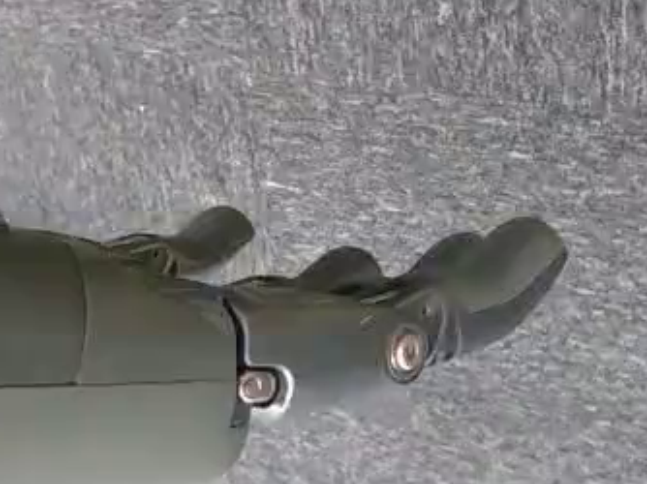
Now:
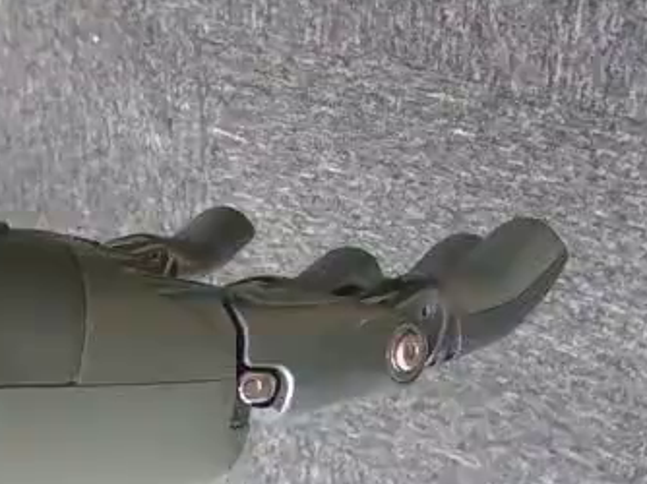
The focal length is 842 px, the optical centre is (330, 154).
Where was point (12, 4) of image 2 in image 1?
[58, 84]
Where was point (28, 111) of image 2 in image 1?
[82, 188]
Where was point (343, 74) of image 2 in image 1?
[391, 111]
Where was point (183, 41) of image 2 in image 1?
[227, 98]
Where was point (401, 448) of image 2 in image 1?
out of view
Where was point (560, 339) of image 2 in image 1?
out of view
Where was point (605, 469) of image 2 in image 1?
out of view
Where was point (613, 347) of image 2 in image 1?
out of view
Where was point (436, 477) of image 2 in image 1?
out of view
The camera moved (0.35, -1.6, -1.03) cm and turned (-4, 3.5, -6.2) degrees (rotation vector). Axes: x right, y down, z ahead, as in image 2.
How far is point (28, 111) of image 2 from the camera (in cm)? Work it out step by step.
Same point in image 1: (82, 188)
Lens distortion: small
With the camera's turn undone = (82, 188) rotated by (4, -3.5, 6.2) degrees = (26, 99)
Disparity in y = 99 - 111 = -12 px
Pixels from centre = 99 - 154 = -55 px
Depth = (focal length × move down - pixels from centre × move ahead) / disparity = (842 × (-1.6) - (-55) × (-1.03)) / (-12) = (-1347.2 - 56.65) / (-12) = -1403.85 / (-12) = 117.0 cm
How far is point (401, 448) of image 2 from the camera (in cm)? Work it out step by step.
Same point in image 1: out of view, so can't triangulate
Depth by eye ≈ 97.3 cm
